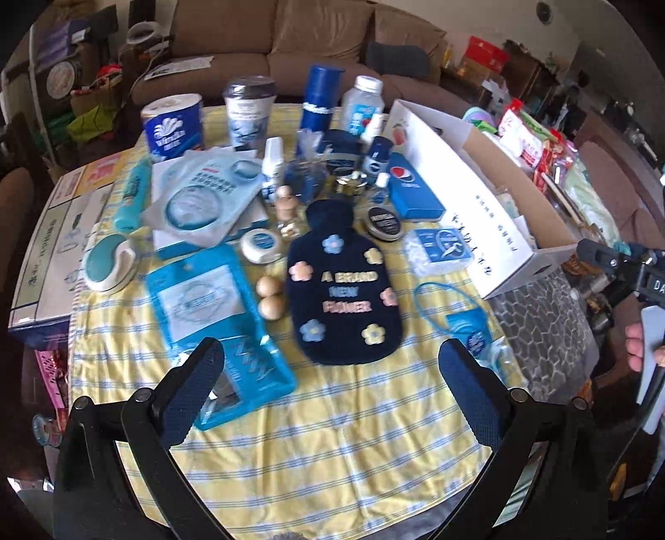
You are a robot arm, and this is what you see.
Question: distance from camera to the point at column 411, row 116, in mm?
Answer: around 395 mm

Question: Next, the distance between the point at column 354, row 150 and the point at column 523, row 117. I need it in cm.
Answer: around 71.3 cm

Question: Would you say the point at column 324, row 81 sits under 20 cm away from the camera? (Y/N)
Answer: N

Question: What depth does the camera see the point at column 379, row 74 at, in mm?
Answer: around 1072 mm

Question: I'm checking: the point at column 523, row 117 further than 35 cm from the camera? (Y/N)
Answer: Y

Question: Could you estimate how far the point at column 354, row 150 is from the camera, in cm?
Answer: around 34.7 cm

